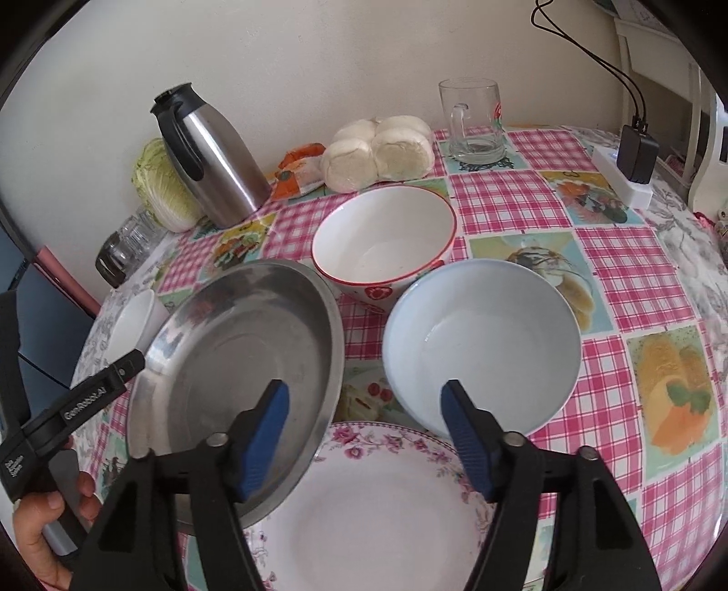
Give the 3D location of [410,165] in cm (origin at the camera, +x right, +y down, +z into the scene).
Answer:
(6.0, -18.5, 31.2)

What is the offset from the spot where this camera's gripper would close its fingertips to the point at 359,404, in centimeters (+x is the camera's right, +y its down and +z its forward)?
(-0.4, 3.1, 6.9)

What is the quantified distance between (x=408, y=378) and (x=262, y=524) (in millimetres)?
153

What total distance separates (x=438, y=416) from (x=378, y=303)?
0.09 m

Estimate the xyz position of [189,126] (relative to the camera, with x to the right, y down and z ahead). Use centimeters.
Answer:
(-25.9, -27.9, 28.6)

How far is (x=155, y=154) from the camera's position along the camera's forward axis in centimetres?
34.2

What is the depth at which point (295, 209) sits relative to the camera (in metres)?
0.38

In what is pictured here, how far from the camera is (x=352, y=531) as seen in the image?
14.1 cm

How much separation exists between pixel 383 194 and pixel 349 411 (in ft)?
0.61

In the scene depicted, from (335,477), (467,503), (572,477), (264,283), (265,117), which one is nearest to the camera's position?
(572,477)

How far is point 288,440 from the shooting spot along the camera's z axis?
0.545 feet

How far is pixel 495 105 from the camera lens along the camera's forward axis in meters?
0.25

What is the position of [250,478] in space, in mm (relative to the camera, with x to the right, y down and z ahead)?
(-33, 48, 66)

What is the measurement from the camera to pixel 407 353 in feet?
0.54

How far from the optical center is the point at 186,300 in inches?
9.90

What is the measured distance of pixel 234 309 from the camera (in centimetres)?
25.4

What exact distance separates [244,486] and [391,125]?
39.0 centimetres

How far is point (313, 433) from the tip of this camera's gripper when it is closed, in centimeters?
3.6

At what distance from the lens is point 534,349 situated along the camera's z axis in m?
0.15

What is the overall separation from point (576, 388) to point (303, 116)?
0.59 meters

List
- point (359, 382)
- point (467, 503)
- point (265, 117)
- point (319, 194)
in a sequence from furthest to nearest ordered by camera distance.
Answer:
point (265, 117), point (319, 194), point (359, 382), point (467, 503)

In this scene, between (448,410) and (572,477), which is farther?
(448,410)

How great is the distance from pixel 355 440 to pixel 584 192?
14.40 inches

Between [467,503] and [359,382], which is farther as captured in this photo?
[359,382]

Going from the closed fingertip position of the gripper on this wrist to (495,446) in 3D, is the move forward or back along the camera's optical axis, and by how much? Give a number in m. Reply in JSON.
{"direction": "back", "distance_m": 0.060}

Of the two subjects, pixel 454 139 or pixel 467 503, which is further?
pixel 454 139

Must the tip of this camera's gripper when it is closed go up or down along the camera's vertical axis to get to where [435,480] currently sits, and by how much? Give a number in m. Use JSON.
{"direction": "down", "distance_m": 0.066}
